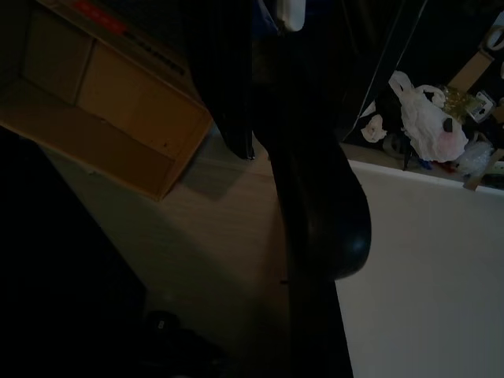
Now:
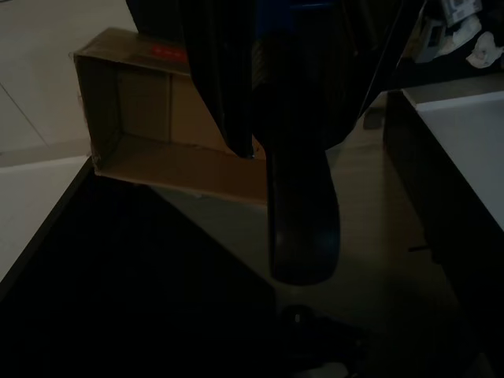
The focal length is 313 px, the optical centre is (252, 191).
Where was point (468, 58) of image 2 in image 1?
[362, 130]
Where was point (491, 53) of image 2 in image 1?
[377, 133]
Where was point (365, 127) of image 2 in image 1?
[269, 159]
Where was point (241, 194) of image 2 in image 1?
[131, 182]
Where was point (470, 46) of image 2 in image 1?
[365, 121]
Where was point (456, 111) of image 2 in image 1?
hidden
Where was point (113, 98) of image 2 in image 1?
[19, 34]
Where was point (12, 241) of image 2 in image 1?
out of view
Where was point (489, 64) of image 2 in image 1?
[375, 140]
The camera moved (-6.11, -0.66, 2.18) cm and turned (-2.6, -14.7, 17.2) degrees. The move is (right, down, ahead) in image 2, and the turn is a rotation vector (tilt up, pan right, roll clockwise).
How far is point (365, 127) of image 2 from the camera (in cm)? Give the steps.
Match in image 1: (269, 159)
Lens distortion: small
Without the rotation = (269, 159) rotated by (2.6, 14.7, -17.2) degrees = (338, 127)
Disparity in x = 338 - 365 = -27 px
Pixels from centre = 338 - 252 = 86 px
Depth = (focal length * move right - pixels from centre * move ahead) / disparity = (313 * (-6.11) - 86 * 2.18) / (-27) = (-1912.43 - 187.48) / (-27) = -2099.91 / (-27) = 77.8 cm
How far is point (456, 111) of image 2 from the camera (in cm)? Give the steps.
Match in image 1: hidden, so can't triangulate
Estimated depth ~ 61.5 cm
